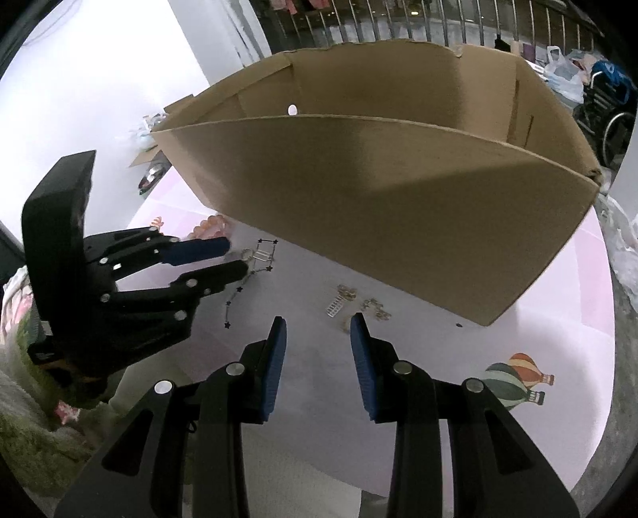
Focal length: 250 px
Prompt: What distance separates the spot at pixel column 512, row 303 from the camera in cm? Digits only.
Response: 8.9

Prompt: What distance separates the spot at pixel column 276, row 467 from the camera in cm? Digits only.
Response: 10.9

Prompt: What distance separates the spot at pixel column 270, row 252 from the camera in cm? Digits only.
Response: 19.5

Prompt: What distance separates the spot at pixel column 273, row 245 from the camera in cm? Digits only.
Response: 19.7

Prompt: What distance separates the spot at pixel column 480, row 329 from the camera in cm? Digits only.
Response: 11.8

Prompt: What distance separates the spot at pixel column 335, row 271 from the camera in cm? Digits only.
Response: 16.9

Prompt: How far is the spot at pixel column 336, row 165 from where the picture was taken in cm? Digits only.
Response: 9.0

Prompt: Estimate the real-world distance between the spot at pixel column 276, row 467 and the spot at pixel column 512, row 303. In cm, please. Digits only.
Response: 15.9

